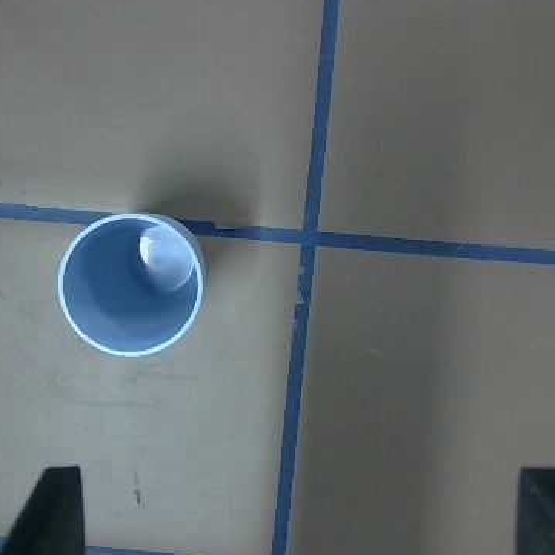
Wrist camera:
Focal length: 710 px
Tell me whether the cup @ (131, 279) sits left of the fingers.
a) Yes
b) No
a) Yes

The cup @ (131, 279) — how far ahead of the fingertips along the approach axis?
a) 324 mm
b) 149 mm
a) 324 mm

